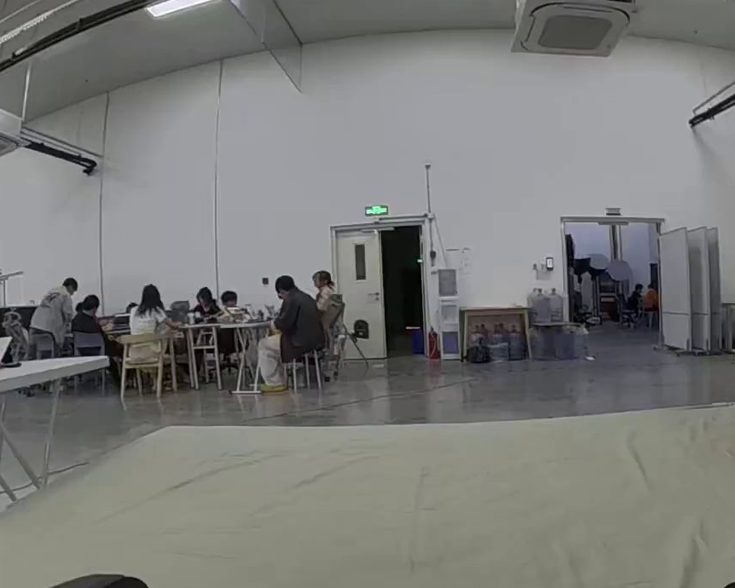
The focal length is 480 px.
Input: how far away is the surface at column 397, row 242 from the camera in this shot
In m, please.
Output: Roughly 7.64 meters
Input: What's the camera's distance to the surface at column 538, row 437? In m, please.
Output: Roughly 1.07 meters
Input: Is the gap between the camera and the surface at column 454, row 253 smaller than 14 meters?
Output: Yep
